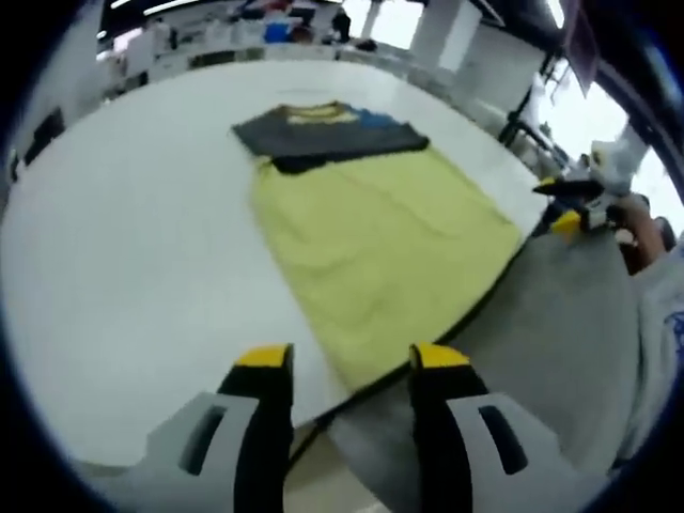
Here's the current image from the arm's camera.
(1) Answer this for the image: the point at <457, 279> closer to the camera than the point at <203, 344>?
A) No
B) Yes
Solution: A) No
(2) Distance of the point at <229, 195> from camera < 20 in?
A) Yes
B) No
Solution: A) Yes
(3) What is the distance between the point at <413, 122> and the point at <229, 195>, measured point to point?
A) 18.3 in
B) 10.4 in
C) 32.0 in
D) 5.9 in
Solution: A) 18.3 in
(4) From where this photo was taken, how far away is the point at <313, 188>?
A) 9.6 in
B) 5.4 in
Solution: A) 9.6 in
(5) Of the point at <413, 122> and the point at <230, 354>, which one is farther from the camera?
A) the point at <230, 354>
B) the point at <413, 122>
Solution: B) the point at <413, 122>
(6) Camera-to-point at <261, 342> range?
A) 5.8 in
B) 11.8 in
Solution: A) 5.8 in
